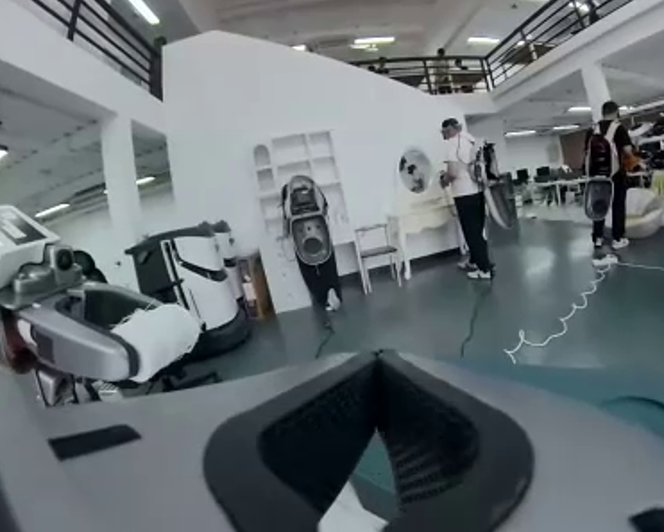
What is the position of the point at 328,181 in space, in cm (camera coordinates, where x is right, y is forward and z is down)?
(-5.6, 301.8, -96.0)

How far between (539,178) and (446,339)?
297.57 inches

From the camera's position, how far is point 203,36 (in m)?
2.684

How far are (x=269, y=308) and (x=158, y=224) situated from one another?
4.102m

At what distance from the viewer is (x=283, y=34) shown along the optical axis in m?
5.597

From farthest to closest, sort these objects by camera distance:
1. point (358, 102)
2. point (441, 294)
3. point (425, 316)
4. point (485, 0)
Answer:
point (485, 0)
point (358, 102)
point (441, 294)
point (425, 316)

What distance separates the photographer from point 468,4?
12.157 feet

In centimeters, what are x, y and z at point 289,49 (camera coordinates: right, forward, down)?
(-63.4, 273.7, -263.7)

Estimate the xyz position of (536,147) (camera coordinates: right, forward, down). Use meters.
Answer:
(6.058, 6.148, -3.406)

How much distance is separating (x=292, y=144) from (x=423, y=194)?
1.701 metres

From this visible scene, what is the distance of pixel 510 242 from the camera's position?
334.7 cm

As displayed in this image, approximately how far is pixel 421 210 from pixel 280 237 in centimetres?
161.5

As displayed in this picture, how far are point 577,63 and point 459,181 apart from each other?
9.072ft

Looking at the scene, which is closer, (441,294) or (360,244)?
(441,294)

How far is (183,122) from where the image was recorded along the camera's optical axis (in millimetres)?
2935

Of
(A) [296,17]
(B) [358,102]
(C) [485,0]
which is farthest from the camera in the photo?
(A) [296,17]

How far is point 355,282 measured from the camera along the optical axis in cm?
332.3

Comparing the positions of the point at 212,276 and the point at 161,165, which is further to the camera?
the point at 161,165

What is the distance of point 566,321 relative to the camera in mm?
1324

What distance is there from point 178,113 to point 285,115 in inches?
55.31

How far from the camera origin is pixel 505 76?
13.364 ft

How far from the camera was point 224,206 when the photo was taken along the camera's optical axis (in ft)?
10.149
